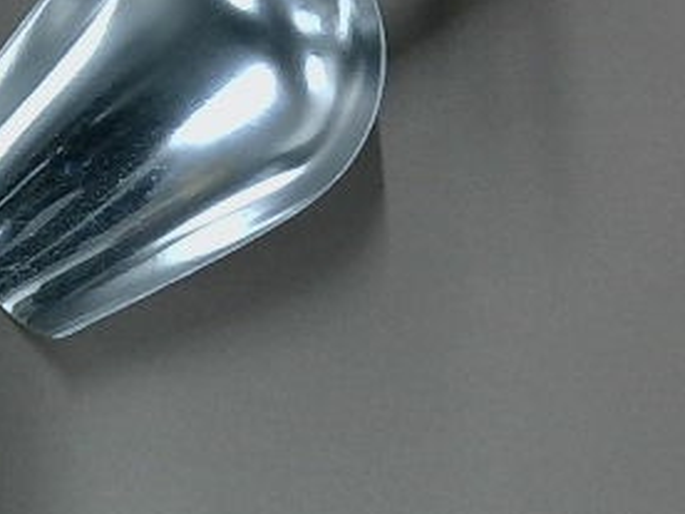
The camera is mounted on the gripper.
In the real scene, the spot at pixel (366, 296) and the metal scoop at (165, 105) are separated by 8.5 cm, point to point.
The straight-line distance between the spot at pixel (11, 405) and the spot at pixel (170, 147) is 9.3 cm.
Along the camera's viewing axis, the metal scoop at (165, 105) is 32.6 cm out.
